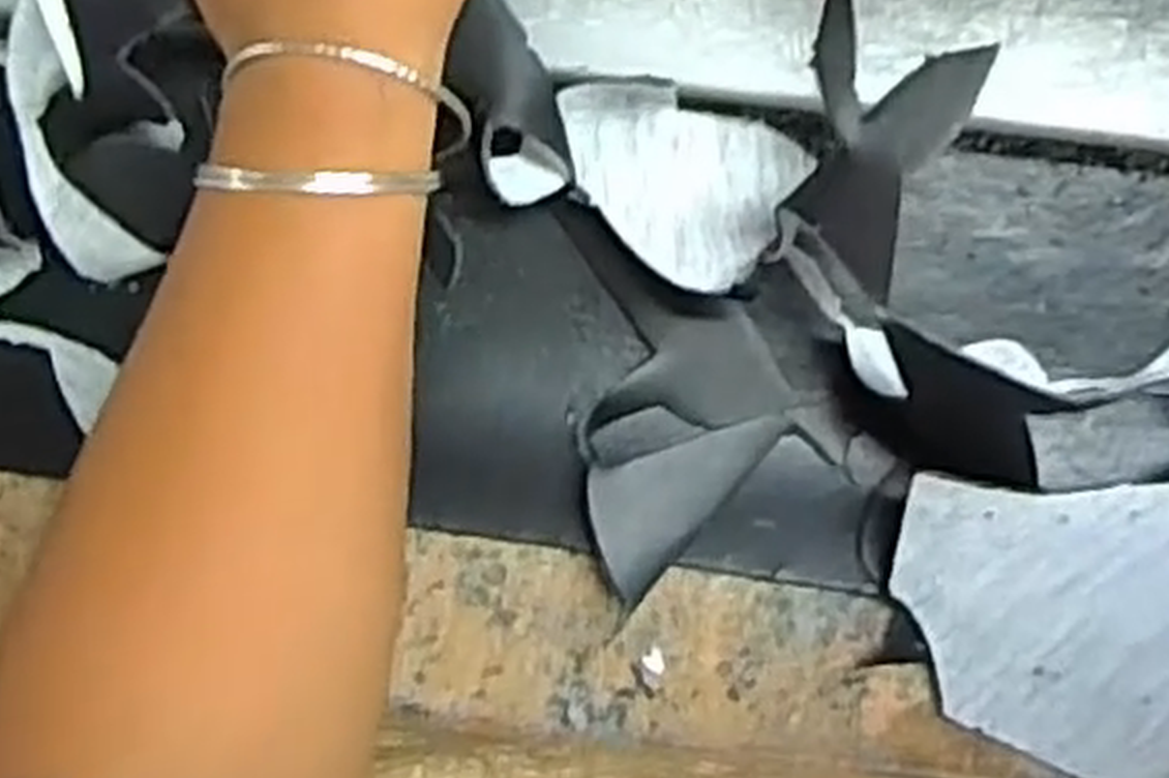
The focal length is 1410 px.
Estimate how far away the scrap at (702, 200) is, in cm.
41.4
